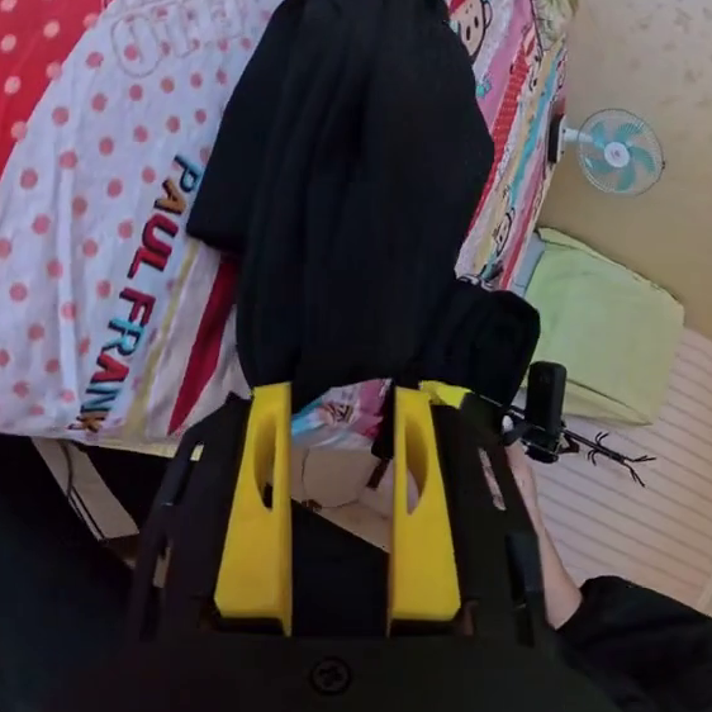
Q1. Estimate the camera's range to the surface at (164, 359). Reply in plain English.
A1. Along the camera's viewing axis, the surface at (164, 359) is 19.9 cm out.

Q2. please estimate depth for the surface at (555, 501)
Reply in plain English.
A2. Along the camera's viewing axis, the surface at (555, 501) is 201.6 cm out.

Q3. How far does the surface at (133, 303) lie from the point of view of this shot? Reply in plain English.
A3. The distance between the lens and the surface at (133, 303) is 16.9 cm.

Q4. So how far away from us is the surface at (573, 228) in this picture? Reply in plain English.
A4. In camera coordinates, the surface at (573, 228) has a depth of 191.3 cm.

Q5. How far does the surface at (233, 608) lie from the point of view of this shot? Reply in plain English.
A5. The depth of the surface at (233, 608) is 5.5 cm.

